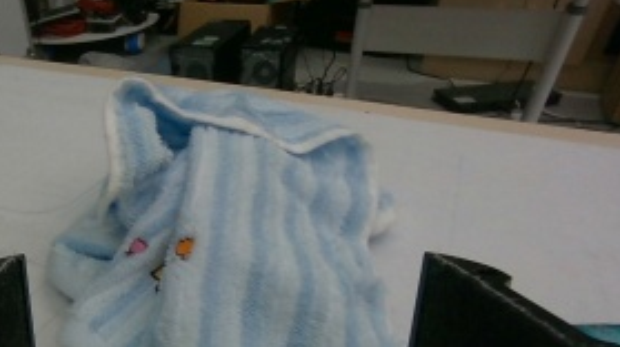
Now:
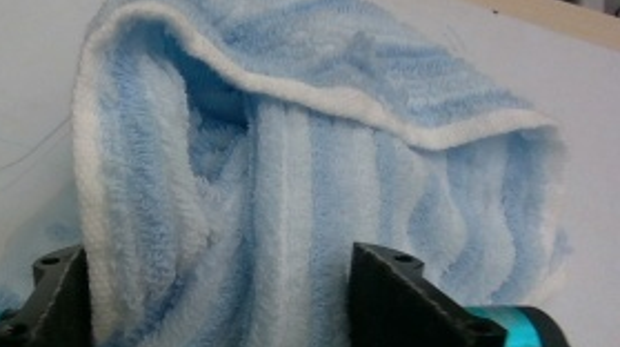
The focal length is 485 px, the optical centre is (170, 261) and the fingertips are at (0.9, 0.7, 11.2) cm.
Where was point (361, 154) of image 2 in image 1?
[246, 142]
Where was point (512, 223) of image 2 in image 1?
[350, 184]
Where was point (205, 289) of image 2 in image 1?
[167, 192]
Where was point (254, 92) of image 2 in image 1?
[188, 119]
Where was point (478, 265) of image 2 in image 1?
[330, 201]
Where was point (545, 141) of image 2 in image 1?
[359, 143]
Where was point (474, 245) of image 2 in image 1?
[325, 191]
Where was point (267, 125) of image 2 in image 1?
[196, 132]
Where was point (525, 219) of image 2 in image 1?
[358, 182]
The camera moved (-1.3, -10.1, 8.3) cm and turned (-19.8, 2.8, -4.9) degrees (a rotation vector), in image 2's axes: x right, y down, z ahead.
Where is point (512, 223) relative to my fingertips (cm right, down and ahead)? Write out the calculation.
Match in image 1: (350, 184)
Lens distortion: small
With the camera's turn undone = (350, 184) rotated by (19.8, -2.8, 4.9) degrees = (357, 15)
Parallax in y = 15 - 223 = -208 px
Pixels from centre = 15 - 261 = -246 px
Depth = (focal length × move down - pixels from centre × move ahead) / parallax = (485 × (-10.1) - (-246) × 8.3) / (-208) = (-4898.5 - (-2041.8)) / (-208) = -2856.7 / (-208) = 13.7 cm
Right of the camera = (x - centre x) × depth / focal length = (512 - 170) × 13.7 / 485 = 9.7 cm
Down from the camera = (y - centre y) × depth / focal length = (223 - 261) × 13.7 / 485 = -1.1 cm
From the fingertips = (right, down, depth) - fingertips = (9.7, -1.1, 13.7) - (0.9, 0.7, 11.2) = (8.8, -1.8, 2.5) cm
Between the fingers? no
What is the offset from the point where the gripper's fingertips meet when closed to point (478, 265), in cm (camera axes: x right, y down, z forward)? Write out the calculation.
Match in image 1: (330, 201)
Lens distortion: small
With the camera's turn undone = (330, 201) rotated by (19.8, -2.8, 4.9) degrees = (332, 33)
Parallax in y = 33 - 265 = -232 px
Pixels from centre = 33 - 261 = -228 px
Depth = (focal length × move down - pixels from centre × move ahead) / parallax = (485 × (-10.1) - (-228) × 8.3) / (-232) = (-4898.5 - (-1892.4)) / (-232) = -3006.1 / (-232) = 13.0 cm
Right of the camera = (x - centre x) × depth / focal length = (478 - 170) × 13.0 / 485 = 8.3 cm
Down from the camera = (y - centre y) × depth / focal length = (265 - 261) × 13.0 / 485 = 0.1 cm
From the fingertips = (right, down, depth) - fingertips = (8.3, 0.1, 13.0) - (0.9, 0.7, 11.2) = (7.4, -0.6, 1.8) cm
Between the fingers? no
